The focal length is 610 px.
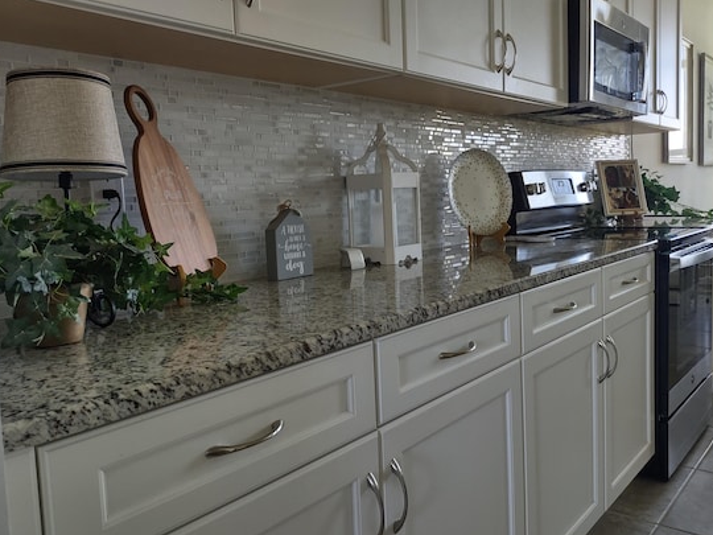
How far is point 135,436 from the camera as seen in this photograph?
69cm

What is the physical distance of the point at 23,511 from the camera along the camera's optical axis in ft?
2.00

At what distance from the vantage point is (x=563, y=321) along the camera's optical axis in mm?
1588

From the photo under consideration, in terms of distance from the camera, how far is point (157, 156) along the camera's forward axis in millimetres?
1284

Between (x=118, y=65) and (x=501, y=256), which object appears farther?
(x=501, y=256)

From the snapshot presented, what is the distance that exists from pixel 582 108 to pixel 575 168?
2.45ft

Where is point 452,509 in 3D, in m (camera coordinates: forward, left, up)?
(1.22, -0.19, -0.48)

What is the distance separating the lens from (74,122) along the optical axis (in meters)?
0.98

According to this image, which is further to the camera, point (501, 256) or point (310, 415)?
point (501, 256)

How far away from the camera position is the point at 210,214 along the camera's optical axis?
4.92 ft

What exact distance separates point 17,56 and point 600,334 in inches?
63.7

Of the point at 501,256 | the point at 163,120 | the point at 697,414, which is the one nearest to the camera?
the point at 163,120

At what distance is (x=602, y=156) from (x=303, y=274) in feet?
8.19

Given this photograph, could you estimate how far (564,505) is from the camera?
5.29 ft

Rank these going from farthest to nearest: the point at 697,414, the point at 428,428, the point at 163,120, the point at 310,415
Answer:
the point at 697,414, the point at 163,120, the point at 428,428, the point at 310,415

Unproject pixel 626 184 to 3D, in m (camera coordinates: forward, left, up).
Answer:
(3.04, -1.38, 0.43)

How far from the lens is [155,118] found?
1.28 m

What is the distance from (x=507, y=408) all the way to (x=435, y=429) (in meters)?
0.29

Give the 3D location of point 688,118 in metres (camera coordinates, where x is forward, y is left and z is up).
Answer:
(4.65, -2.61, 1.17)

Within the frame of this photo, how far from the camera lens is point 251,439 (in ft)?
2.68

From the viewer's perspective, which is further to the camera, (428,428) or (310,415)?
(428,428)

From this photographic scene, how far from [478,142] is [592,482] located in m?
1.31

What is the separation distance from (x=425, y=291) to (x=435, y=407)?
249 mm
